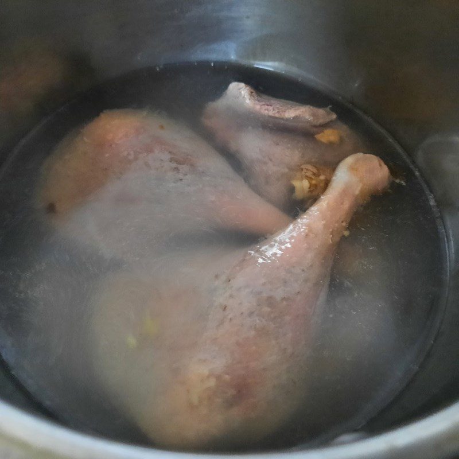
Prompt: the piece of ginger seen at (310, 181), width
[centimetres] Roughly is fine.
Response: 2

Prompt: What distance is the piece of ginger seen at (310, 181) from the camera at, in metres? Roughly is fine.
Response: 0.38

